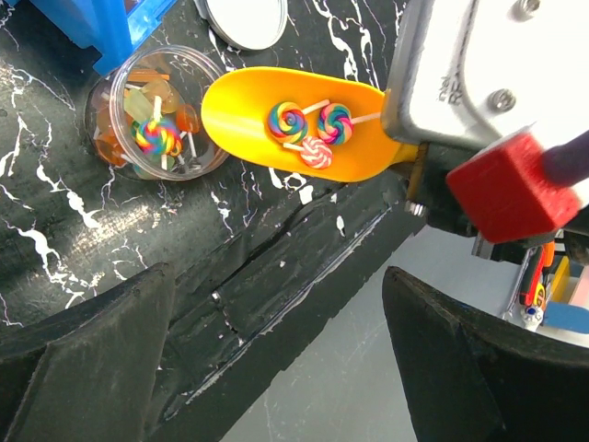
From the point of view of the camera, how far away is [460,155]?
0.314ft

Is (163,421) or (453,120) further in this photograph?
(163,421)

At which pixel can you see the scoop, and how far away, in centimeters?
[249, 114], 25.3 centimeters

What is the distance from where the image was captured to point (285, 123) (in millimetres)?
251

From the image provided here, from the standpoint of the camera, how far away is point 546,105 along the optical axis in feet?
0.29

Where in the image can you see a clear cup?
(113, 102)

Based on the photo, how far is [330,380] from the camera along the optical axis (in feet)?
1.46

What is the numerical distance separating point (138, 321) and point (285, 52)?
0.33 meters

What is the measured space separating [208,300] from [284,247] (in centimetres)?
9.4

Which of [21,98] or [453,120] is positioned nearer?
[453,120]

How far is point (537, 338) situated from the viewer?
0.271ft

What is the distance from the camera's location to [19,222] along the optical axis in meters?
0.24

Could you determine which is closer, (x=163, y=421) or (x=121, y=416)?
(x=121, y=416)

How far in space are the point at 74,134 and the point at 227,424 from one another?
274 millimetres

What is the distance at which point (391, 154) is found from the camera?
23.3 centimetres

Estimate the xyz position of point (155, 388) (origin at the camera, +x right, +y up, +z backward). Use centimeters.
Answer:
(-11.1, -13.4, -31.2)

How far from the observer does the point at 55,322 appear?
8.7 centimetres

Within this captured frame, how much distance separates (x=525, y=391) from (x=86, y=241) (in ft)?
0.90

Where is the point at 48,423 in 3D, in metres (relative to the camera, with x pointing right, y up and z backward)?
(-0.044, -0.036, -0.068)
